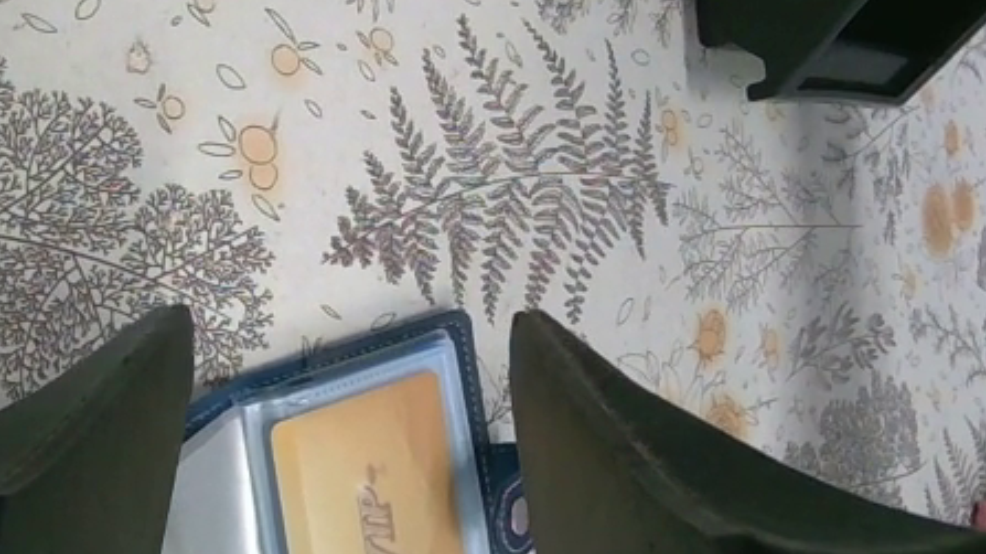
Input: I need the distance from the fingertips to the yellow-orange credit card at (358,451). Report lengths in centimeters.
Output: about 9.5 centimetres
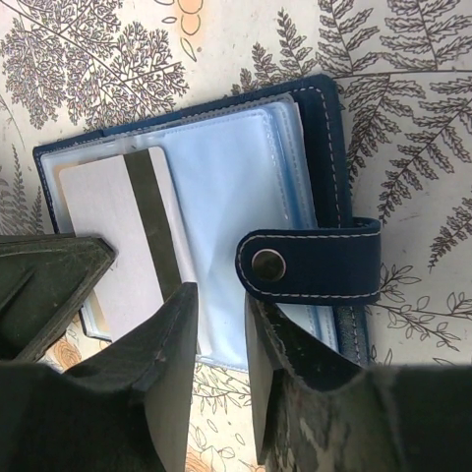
Input: I need the distance from the fingertips to the wallet at (252,145). Report lengths in centimeters.
Output: about 5.2 centimetres
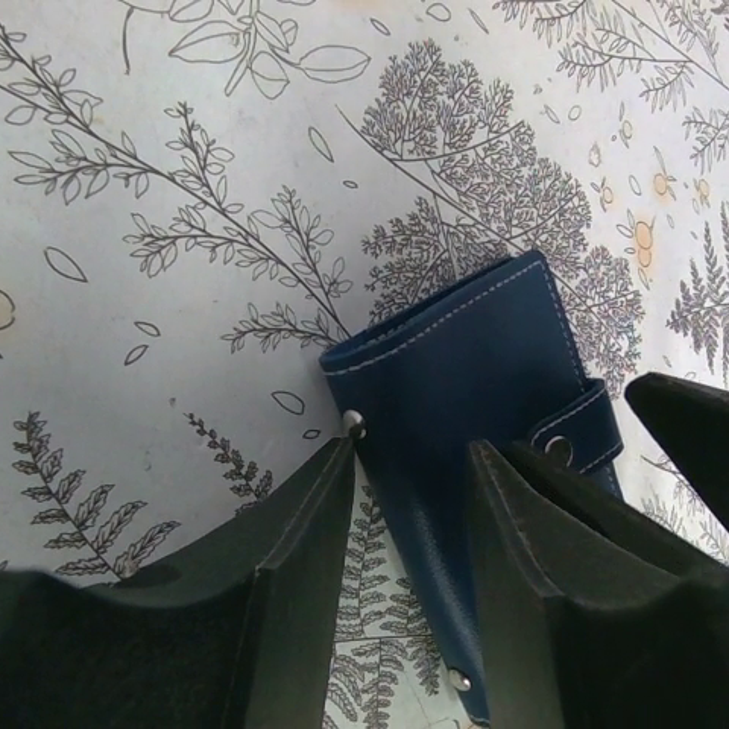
Input: I need the distance from the fingertips to the floral table cover at (119,193). Report lengths in centimeters.
Output: about 8.0 centimetres
